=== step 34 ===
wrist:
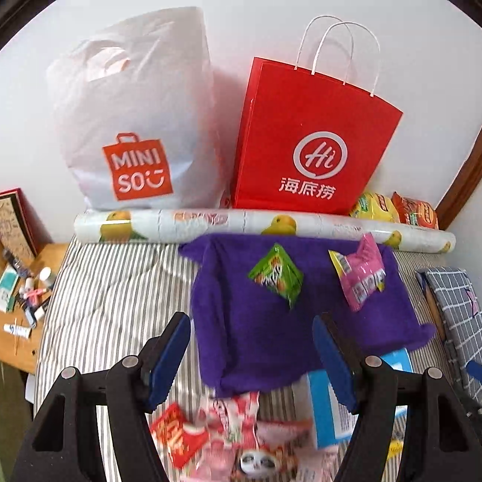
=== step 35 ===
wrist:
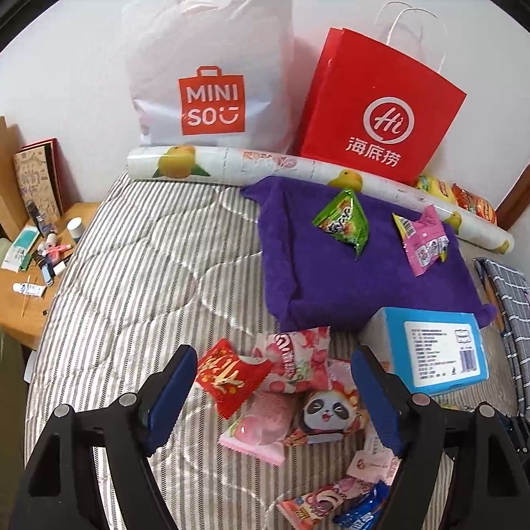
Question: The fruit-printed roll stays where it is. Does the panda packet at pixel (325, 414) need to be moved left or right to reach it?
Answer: left

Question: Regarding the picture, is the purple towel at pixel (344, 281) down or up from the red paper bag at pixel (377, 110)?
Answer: down

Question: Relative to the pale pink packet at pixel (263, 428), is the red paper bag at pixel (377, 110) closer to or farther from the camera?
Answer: farther

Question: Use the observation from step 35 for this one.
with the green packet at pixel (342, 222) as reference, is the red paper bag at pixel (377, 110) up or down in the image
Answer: up

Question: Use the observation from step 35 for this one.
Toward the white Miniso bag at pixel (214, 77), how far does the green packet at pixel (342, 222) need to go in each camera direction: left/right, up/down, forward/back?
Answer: left: 0.161 metres / up: 0.178 metres / back: 0.076 metres

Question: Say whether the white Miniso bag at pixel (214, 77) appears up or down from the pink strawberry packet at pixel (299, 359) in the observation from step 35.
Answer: up

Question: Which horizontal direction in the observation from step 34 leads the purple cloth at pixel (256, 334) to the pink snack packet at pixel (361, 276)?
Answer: right

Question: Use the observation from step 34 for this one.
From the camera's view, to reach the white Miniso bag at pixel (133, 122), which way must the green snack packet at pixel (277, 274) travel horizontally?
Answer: left

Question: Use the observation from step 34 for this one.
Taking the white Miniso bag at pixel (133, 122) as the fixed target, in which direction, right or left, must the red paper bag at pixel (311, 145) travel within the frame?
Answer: left

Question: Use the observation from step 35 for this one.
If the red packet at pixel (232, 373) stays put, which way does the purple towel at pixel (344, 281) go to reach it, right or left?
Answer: left

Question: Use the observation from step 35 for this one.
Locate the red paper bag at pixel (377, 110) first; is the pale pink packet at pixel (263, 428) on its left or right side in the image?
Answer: left

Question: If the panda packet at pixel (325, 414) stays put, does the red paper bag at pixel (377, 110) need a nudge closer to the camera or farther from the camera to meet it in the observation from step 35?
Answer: closer

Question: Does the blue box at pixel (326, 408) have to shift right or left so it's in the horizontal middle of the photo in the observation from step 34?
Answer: left

